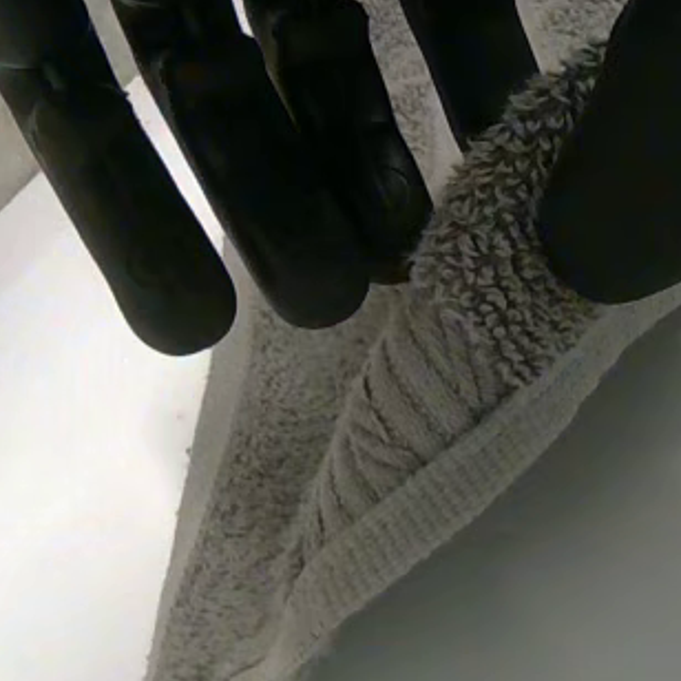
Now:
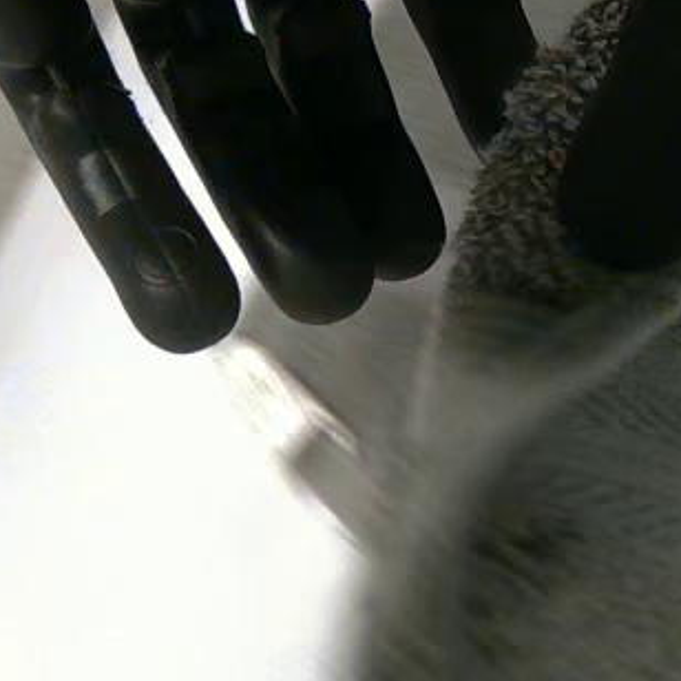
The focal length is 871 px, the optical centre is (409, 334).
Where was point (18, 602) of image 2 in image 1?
out of view
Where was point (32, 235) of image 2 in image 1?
out of view
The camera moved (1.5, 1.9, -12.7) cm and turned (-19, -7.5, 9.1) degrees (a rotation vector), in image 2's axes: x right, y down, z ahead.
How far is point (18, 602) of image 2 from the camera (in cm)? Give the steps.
Match in image 1: out of view, so can't triangulate
Estimated depth: about 42.4 cm
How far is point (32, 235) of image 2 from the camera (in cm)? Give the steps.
Match in image 1: out of view, so can't triangulate
Estimated depth: about 60.9 cm
